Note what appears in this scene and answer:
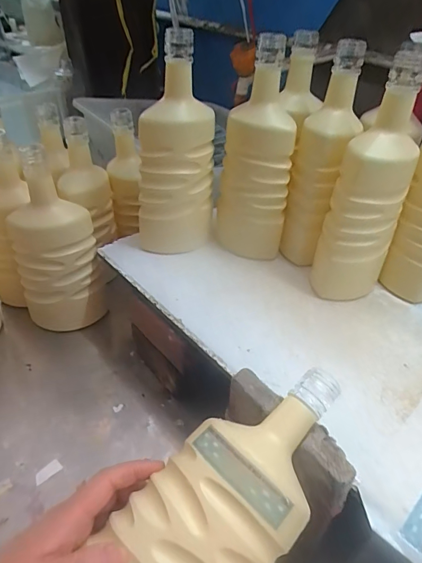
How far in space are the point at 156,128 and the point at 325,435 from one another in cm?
34.2

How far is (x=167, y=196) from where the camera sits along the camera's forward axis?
0.492m

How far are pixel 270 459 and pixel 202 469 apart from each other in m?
0.047

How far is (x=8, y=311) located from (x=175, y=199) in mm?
323

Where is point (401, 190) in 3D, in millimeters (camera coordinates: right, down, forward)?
(195, -93, 424)

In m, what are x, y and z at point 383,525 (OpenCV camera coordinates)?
(0.121, 0.172, 0.291)

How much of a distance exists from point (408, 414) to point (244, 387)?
0.496 feet

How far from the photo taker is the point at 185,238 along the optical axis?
1.822 ft

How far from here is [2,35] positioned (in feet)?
3.064

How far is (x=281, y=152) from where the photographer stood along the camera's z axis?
464mm

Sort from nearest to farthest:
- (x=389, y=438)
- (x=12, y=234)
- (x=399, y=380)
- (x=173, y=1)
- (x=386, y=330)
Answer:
(x=389, y=438)
(x=399, y=380)
(x=386, y=330)
(x=12, y=234)
(x=173, y=1)

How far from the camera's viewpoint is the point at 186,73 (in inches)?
18.04

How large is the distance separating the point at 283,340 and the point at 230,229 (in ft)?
0.595

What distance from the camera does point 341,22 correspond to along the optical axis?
76.2cm

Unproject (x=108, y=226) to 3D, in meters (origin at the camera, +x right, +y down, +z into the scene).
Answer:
(-0.155, -0.083, 0.625)

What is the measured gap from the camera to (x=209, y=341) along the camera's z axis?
42.5 centimetres

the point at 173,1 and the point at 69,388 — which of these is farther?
the point at 173,1

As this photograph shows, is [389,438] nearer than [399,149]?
Yes

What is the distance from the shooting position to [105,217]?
610 millimetres

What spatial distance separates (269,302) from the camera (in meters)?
0.473

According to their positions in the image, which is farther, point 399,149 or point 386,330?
point 386,330

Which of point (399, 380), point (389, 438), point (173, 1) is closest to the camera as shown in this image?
point (389, 438)

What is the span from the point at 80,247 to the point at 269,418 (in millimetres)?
328
